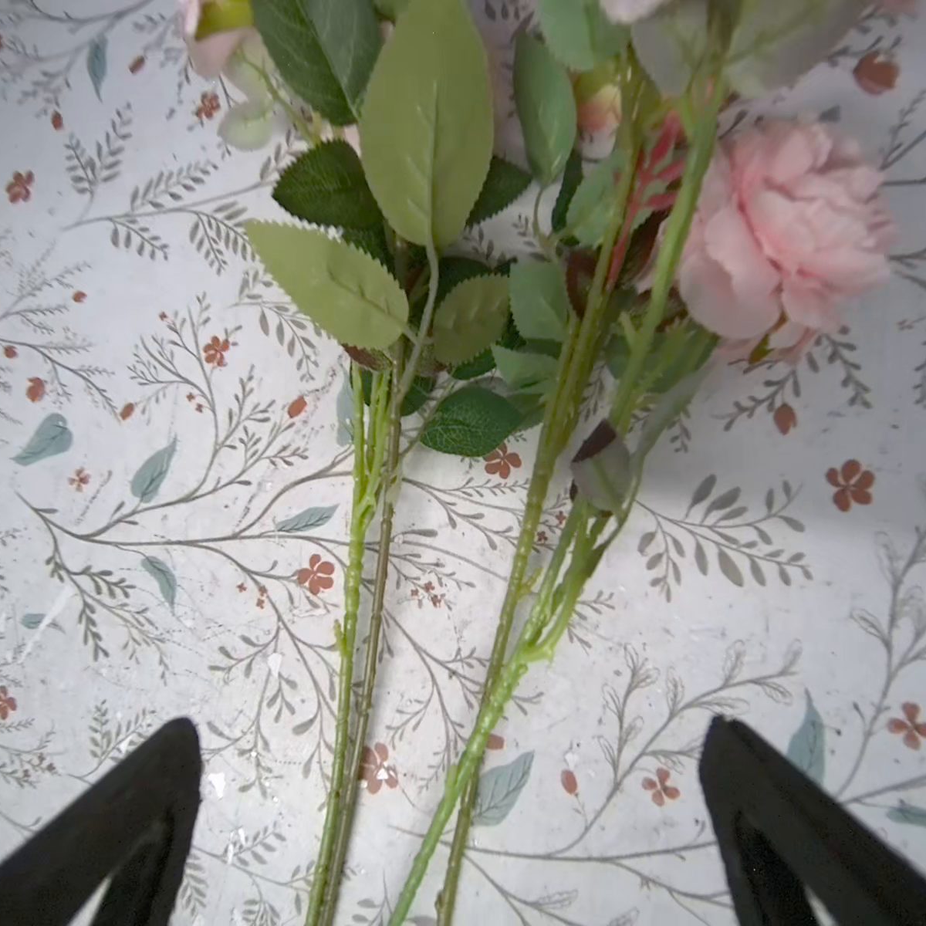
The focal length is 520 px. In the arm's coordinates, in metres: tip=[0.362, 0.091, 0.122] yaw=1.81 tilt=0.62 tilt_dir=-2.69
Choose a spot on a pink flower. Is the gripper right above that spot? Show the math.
Pink flower: at (788, 242)
Spot straight below the gripper: (505, 634)
Gap right in the image ~ 0.094 m
Gap up in the image ~ 0.123 m
Image right, in the arm's axes = (cos(yaw), sin(yaw)) = (cos(1.81), sin(1.81)) = (-0.237, 0.972)
Image up, in the arm's axes = (-sin(yaw), cos(yaw)) = (-0.972, -0.237)
Move = gap right * image right + gap up * image up = 0.094 * (-0.237, 0.972) + 0.123 * (-0.972, -0.237) = (-0.142, 0.062) m
Goal = tip + move = (0.362, 0.091) + (-0.142, 0.062) = (0.220, 0.153) m
Distance to move = sqrt((-0.142)**2 + 0.062**2) = 0.155 m
Lined up (within 0.02 m)? 0.155 >= 0.02, so no
